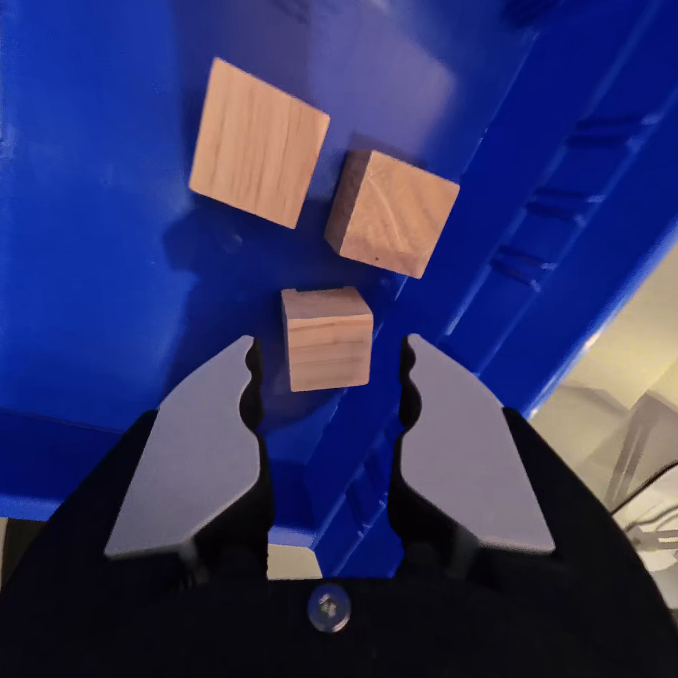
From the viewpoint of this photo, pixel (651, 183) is 0.11 m away.
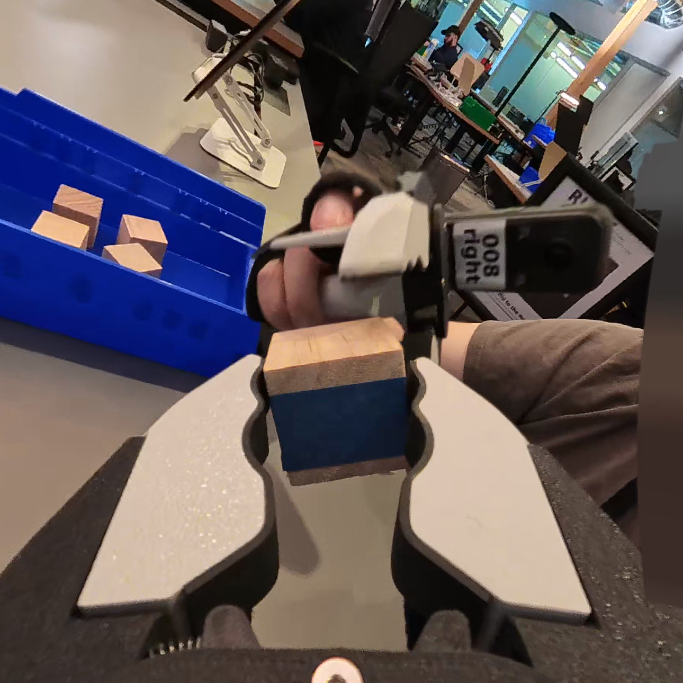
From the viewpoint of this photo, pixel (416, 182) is 0.18 m away.
